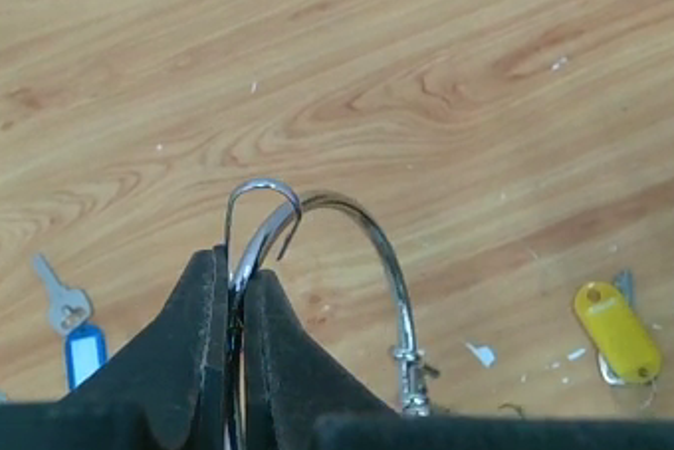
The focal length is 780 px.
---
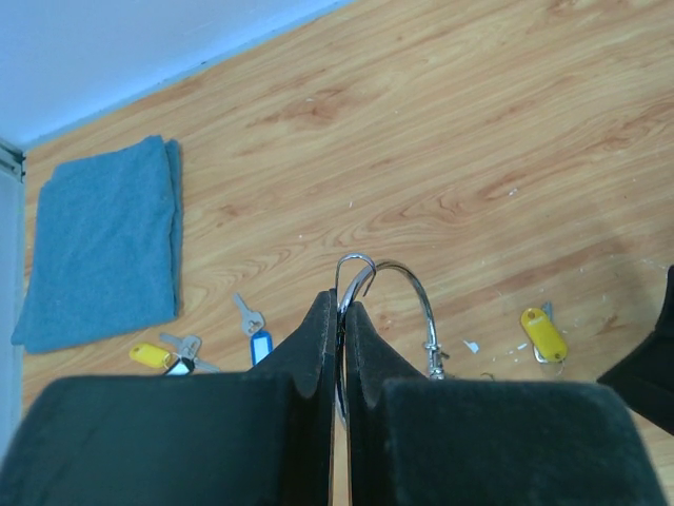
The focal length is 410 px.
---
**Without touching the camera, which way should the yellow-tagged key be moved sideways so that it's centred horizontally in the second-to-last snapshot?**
Left.

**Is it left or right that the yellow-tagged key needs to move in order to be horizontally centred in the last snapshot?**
Left.

